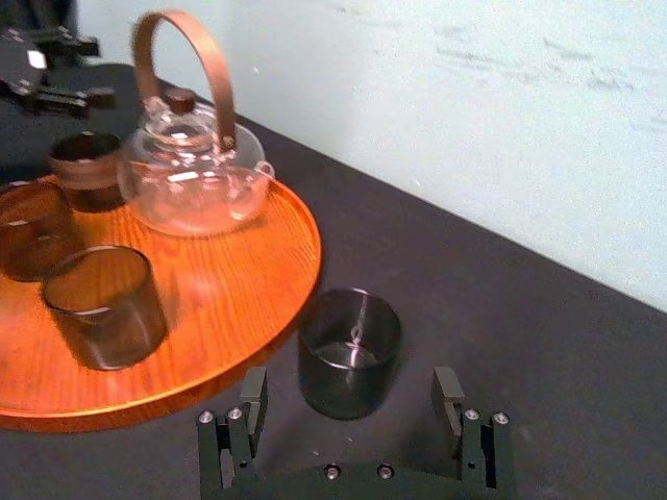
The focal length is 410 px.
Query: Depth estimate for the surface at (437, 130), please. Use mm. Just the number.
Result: 443
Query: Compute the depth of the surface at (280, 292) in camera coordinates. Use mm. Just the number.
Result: 347
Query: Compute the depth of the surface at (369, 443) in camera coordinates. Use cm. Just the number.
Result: 25.5
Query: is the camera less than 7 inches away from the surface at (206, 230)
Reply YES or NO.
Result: NO.
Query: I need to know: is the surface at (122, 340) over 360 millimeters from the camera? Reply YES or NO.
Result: NO.
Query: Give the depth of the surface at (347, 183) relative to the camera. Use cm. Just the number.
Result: 50.3
